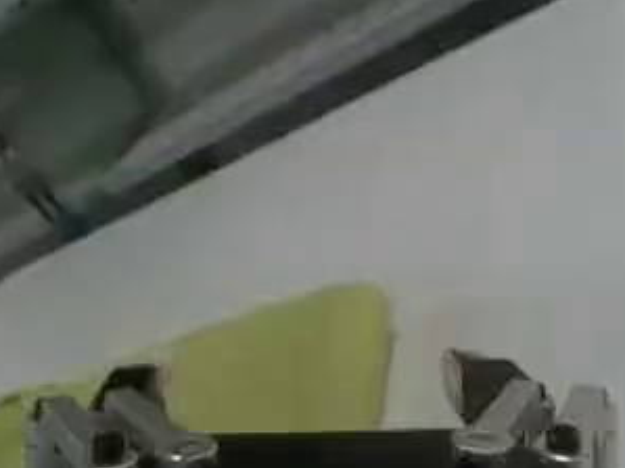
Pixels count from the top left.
Measure the shirt at [249, 370] to the spot at pixel [247, 203], straight line. [mm] Format: JSON Answer: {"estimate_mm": 226}
How far away from the viewer does the spot at pixel [274, 366] sit? [mm] Format: JSON Answer: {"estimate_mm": 344}
Estimate the real-world distance between the spot at pixel [274, 366] and the spot at pixel [577, 266]. [mm] Format: JSON Answer: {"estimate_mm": 150}
In this photo, does the shirt at [249, 370] lie less than 240 millimeters from the point the shot was taken from? Format: JSON Answer: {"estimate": false}
